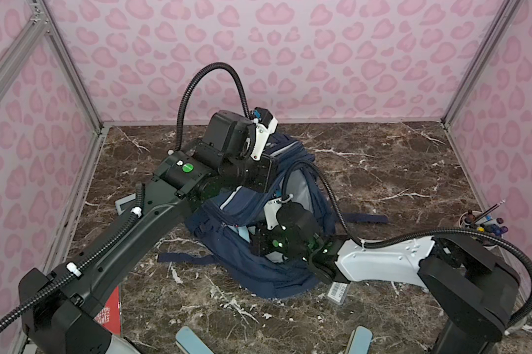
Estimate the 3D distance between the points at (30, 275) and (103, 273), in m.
0.083
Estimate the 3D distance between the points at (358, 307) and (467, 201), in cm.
45.5
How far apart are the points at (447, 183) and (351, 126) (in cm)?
33.5
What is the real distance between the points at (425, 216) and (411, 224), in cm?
5.2
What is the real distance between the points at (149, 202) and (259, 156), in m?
0.232
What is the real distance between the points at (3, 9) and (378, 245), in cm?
93.7
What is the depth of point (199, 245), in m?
0.936
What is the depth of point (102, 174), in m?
1.104
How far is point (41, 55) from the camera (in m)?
0.978
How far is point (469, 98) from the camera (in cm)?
115.6
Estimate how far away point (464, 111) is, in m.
1.189
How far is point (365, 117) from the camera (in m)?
1.264
